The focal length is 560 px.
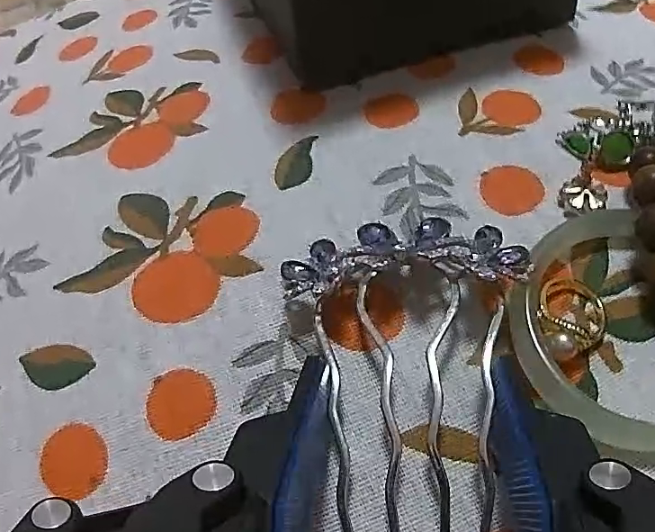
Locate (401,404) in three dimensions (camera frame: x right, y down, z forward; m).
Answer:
(0.017, 0.033, 0.129)

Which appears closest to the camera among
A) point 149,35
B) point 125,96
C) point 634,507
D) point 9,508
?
point 634,507

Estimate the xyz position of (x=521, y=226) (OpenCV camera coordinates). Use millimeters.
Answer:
(56, -11, 155)

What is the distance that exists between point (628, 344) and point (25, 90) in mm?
271

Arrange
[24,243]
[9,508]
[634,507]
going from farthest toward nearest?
1. [24,243]
2. [9,508]
3. [634,507]

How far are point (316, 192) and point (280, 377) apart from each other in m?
0.061

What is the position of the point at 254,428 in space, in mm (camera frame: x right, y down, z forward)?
(-14, 30, 100)

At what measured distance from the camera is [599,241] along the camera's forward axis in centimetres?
14.8

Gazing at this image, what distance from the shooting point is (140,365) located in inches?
5.62

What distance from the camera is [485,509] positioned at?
0.112 m

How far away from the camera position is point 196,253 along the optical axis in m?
0.162

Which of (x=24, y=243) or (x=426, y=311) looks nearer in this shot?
(x=426, y=311)

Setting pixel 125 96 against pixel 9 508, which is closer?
pixel 9 508

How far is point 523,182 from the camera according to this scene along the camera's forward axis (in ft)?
0.538

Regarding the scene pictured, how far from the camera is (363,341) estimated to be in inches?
5.50

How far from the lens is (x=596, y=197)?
0.157 m

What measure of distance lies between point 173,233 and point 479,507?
0.384ft

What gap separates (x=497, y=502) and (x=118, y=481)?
0.298 feet

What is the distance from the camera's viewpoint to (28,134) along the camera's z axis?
21.0 centimetres

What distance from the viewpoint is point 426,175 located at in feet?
0.558

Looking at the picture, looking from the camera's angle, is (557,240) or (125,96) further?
(125,96)

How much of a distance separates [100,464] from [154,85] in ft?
0.500

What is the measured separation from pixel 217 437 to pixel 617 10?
251 mm
